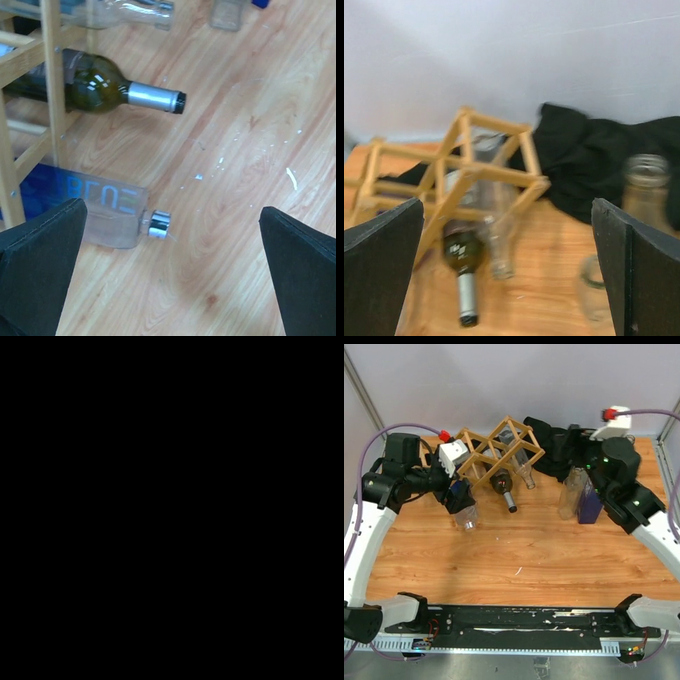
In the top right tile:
- what depth is the black cloth at (617, 154) at
- That's 54.8 cm.
- Which way, and how far, should the hand shift sideways to be centered on the black cloth at (617, 154)?
- Best guess: 18.4 cm to the right.
